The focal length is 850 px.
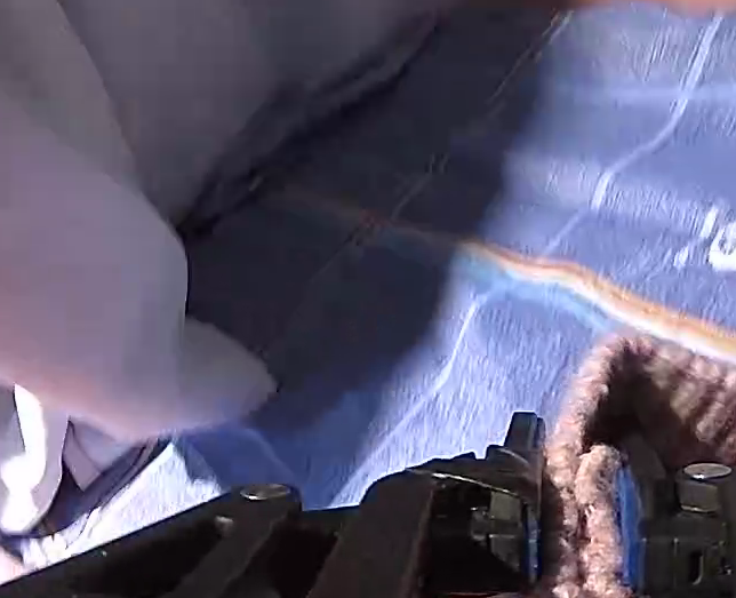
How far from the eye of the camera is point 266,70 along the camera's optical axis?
632 millimetres

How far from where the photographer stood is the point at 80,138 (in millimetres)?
364

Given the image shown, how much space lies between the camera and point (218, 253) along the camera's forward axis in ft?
1.932

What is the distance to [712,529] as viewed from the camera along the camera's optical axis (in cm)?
8.6

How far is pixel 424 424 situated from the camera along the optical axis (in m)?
0.355

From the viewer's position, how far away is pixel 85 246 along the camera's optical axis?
1.166 ft

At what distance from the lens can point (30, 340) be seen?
345mm

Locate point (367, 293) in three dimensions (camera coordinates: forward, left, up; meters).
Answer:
(0.449, 0.000, 0.003)

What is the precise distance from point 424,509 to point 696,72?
383mm

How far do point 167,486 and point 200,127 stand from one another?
0.278 metres

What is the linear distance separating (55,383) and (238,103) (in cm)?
31.6

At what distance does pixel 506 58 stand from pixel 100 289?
317 millimetres

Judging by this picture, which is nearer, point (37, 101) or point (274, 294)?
point (37, 101)

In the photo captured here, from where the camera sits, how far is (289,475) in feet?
1.274

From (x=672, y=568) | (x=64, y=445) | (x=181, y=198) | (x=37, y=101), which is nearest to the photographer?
(x=672, y=568)

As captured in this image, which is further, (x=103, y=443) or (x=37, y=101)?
(x=103, y=443)

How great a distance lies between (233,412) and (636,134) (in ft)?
0.824

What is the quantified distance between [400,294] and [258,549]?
0.345 metres

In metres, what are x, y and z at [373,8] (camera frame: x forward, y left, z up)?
(0.657, 0.002, 0.230)

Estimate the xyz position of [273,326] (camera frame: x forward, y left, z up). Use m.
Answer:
(0.480, 0.054, -0.016)

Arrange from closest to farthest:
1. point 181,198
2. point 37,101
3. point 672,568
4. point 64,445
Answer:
point 672,568
point 37,101
point 64,445
point 181,198

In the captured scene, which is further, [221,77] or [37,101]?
[221,77]

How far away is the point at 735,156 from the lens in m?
0.348
